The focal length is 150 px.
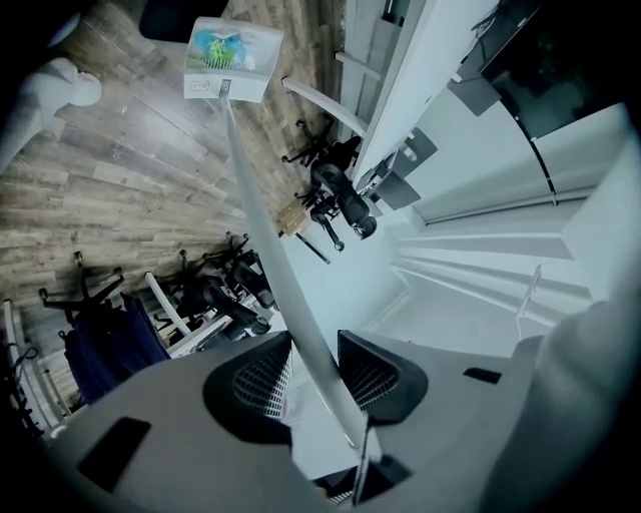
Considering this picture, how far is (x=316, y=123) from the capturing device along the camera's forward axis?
48.19 inches

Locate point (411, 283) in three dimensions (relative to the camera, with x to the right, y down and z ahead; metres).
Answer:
(1.861, 0.536, 2.727)

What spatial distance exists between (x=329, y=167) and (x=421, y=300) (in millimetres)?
3115

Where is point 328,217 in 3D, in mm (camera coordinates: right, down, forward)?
(186, -752, 2875)

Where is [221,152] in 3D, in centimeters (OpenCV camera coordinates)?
(-65.1, -70.1, 79.5)

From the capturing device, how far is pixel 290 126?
104.9 cm

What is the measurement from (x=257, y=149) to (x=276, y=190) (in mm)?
774

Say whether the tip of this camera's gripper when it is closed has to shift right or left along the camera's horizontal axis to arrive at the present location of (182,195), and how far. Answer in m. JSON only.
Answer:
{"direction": "left", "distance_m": 0.941}

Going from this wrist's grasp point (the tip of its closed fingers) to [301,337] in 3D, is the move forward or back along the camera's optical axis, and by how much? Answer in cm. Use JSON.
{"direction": "back", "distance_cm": 2.0}

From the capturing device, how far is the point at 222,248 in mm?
1818

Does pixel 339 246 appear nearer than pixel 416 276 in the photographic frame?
Yes

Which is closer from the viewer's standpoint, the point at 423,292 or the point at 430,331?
the point at 430,331

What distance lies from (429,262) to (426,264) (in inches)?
2.23

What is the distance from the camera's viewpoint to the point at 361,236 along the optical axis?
1.403m

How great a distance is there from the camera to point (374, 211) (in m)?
2.372

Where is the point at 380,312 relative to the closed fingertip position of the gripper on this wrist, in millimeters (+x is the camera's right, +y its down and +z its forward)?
(1377, 1200, 3027)

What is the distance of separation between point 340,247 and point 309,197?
1064 mm

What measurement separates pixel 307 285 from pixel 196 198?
102.39 inches

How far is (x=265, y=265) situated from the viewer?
9.8 cm

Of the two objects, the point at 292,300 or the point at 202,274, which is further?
the point at 202,274

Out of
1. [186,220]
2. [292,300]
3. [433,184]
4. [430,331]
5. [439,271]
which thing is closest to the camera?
[292,300]

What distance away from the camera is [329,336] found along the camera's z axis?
3.260 meters

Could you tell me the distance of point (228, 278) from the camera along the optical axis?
5.474 feet

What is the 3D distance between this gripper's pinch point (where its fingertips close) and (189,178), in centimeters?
119.8

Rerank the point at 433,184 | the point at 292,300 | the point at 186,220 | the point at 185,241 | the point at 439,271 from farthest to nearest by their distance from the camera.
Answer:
the point at 439,271, the point at 433,184, the point at 185,241, the point at 186,220, the point at 292,300

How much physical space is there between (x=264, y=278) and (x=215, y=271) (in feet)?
2.333

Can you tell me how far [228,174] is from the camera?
1.006 meters
